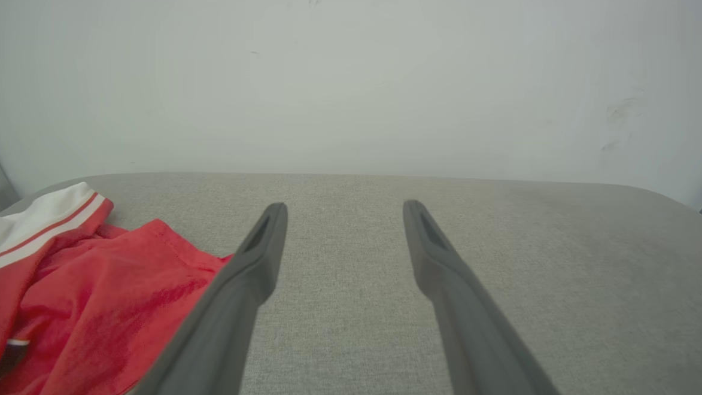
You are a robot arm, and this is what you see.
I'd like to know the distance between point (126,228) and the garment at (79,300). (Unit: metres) 0.140
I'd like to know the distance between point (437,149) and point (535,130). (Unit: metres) 0.240
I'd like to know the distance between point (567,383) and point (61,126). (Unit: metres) 0.854
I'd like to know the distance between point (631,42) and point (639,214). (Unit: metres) 0.422
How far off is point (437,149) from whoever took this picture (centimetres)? 66.1
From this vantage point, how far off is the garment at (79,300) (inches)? 7.7
